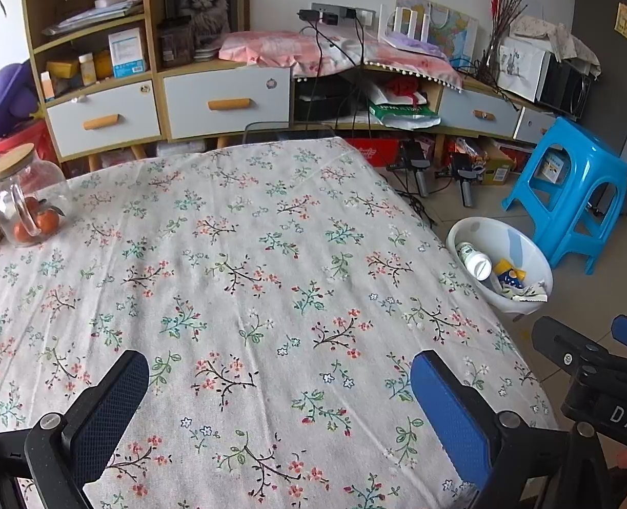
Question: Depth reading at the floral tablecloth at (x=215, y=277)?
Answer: 33.2 centimeters

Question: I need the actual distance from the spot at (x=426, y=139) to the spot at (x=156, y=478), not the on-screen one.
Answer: 131.5 centimeters

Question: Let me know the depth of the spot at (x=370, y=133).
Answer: 110.7 centimeters

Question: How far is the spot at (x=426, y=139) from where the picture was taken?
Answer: 116.4 centimeters

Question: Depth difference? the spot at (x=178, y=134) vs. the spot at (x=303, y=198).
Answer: 41.2 centimeters

